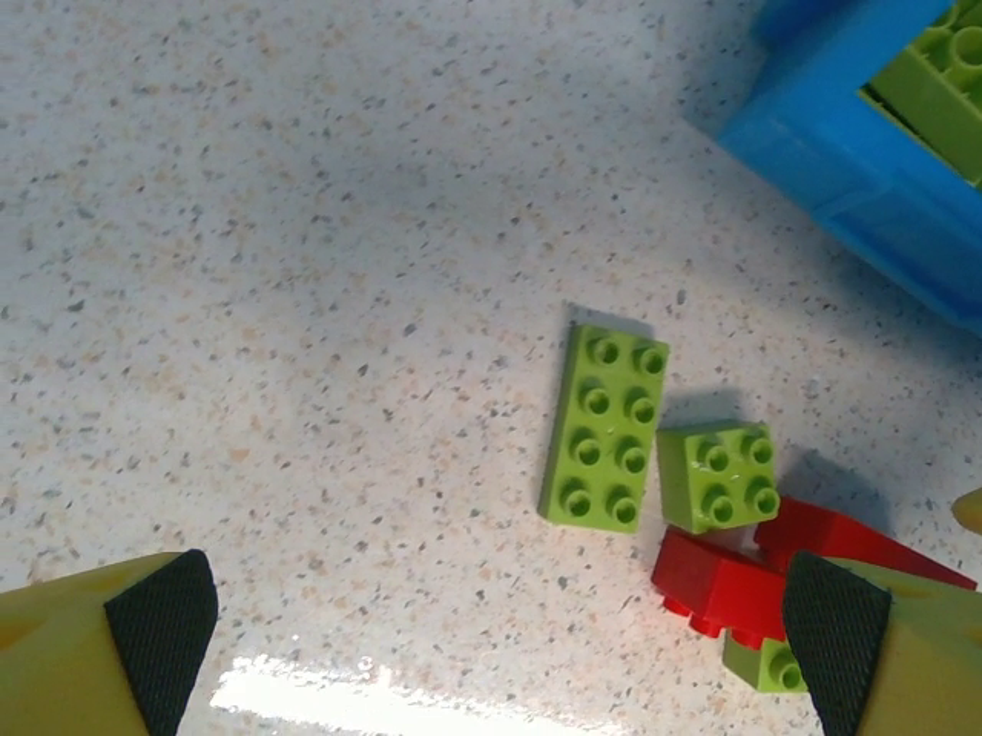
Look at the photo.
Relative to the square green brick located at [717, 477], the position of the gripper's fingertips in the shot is lower.
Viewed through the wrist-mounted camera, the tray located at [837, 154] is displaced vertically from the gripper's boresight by 51 mm up.
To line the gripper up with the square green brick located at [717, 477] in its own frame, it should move 69 mm to the right and 45 mm down.
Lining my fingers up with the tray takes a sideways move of 93 mm to the right.
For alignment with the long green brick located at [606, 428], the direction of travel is right.
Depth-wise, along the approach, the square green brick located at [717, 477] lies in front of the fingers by 87 mm.
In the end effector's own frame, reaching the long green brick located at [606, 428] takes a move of 34 mm to the right, 31 mm down and 94 mm forward.
